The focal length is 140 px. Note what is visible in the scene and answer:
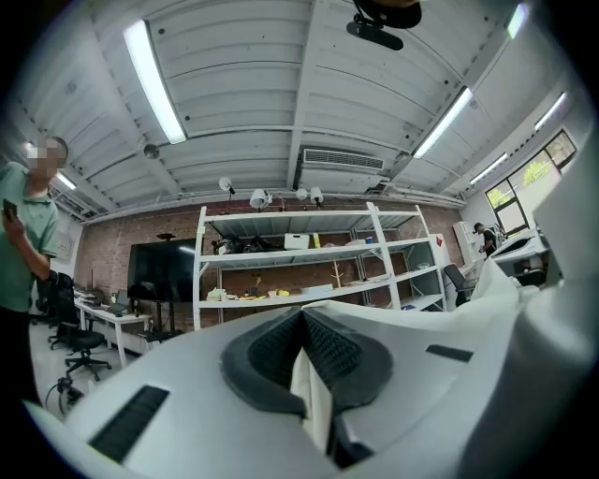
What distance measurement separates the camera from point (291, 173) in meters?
1.940

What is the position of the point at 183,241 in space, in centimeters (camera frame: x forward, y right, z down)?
(131.6, -129.7, 3.0)

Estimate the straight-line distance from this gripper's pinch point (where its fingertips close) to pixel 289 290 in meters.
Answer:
1.778

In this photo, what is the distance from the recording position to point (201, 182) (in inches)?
77.88

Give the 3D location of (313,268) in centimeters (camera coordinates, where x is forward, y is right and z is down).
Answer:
(192.0, 17.6, 40.1)

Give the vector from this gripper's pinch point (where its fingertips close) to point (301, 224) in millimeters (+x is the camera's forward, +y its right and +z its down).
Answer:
(1633, 11, -229)

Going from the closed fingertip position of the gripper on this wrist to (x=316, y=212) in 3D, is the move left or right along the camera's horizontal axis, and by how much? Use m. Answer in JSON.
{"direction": "right", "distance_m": 0.167}

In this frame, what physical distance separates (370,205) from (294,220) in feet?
3.139

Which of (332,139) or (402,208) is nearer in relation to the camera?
(332,139)

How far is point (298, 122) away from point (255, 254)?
4.610 ft

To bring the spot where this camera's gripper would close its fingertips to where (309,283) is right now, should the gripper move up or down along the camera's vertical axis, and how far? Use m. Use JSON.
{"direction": "down", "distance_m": 0.549}

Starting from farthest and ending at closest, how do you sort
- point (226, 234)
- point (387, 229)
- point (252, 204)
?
point (387, 229) > point (226, 234) > point (252, 204)

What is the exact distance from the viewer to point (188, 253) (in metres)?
1.289

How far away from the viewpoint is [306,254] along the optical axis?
1.325 meters

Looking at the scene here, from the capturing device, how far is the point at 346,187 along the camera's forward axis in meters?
2.169

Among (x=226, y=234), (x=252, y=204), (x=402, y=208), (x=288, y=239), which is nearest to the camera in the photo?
(x=288, y=239)

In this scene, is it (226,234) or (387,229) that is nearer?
(226,234)

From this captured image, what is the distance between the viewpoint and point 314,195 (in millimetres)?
1616

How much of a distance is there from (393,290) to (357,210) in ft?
4.943

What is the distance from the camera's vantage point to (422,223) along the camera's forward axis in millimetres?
1720

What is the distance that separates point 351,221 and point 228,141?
1902mm

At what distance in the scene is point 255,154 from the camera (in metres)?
1.727

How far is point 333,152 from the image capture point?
161.4 cm

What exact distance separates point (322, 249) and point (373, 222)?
0.751 meters

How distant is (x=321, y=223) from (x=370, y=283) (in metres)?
0.907

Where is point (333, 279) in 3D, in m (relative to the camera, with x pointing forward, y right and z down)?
(1.912, 0.468, 0.565)

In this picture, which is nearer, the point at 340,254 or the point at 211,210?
the point at 340,254
